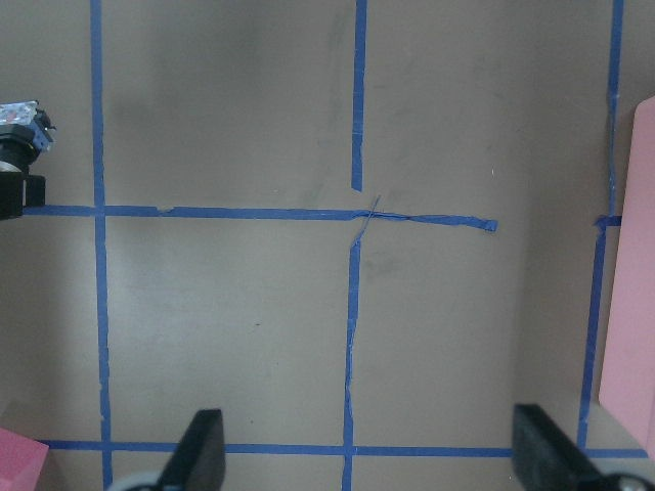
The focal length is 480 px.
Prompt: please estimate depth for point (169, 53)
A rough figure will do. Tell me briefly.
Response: Point (169, 53) sits about 43 centimeters away.

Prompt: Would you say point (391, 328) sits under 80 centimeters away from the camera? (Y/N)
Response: Y

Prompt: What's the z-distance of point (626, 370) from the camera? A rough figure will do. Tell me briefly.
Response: Somewhere near 43 centimeters.

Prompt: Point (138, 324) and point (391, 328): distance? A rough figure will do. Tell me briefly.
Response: About 25 centimeters apart.

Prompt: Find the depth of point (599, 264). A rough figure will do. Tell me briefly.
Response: Somewhere near 46 centimeters.

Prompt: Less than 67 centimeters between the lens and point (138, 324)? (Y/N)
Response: Y

